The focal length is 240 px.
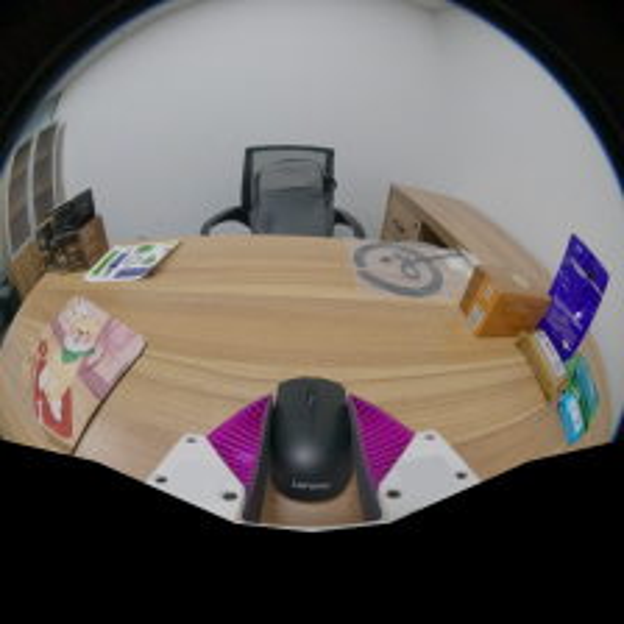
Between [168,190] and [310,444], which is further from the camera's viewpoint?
[168,190]

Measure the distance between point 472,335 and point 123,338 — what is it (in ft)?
1.456

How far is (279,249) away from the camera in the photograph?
1.326 feet

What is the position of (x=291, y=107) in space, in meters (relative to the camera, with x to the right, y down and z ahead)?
(-0.126, -1.201, 1.047)

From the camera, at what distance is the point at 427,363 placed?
239 mm

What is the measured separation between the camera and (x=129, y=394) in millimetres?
179

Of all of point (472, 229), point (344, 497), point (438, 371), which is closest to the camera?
point (344, 497)

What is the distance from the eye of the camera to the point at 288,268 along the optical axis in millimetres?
360

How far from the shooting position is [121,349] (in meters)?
0.213

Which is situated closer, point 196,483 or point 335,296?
point 196,483

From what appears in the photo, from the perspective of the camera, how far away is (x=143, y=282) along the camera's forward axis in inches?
12.46

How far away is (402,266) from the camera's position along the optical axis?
0.388 metres

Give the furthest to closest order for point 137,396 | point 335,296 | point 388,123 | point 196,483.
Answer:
point 388,123 → point 335,296 → point 137,396 → point 196,483

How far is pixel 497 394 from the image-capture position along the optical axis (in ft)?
0.670

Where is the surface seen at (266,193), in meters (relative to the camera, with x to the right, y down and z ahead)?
(-0.187, -0.474, 0.895)

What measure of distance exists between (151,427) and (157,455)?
0.093 feet

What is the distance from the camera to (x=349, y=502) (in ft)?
0.443

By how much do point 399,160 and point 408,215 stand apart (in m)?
0.727

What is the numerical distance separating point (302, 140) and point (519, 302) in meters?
1.441

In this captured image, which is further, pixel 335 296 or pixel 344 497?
pixel 335 296

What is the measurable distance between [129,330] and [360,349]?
27.8cm

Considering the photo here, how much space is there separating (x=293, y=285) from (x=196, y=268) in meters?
0.162

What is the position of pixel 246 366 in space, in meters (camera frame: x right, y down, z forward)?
(-0.063, 0.053, 0.225)
